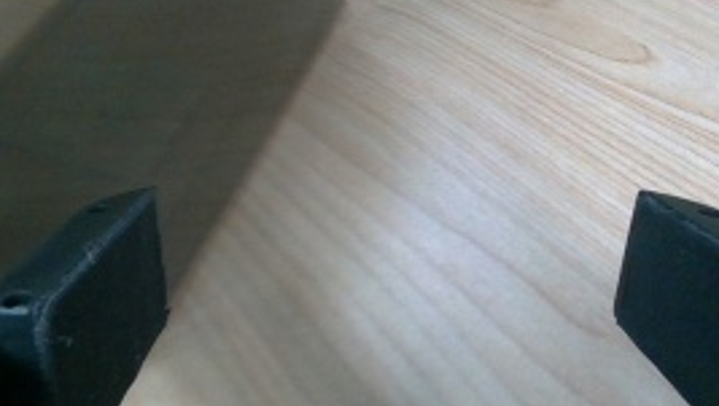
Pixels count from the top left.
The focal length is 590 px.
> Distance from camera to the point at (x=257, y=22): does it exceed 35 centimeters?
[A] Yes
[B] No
B
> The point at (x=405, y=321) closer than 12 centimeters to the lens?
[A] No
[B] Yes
A
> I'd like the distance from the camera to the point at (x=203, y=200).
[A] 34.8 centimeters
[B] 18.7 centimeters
B
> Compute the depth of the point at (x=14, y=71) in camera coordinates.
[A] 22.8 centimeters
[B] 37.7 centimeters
A
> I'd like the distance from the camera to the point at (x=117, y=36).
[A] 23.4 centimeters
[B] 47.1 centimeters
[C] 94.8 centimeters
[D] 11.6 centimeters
A
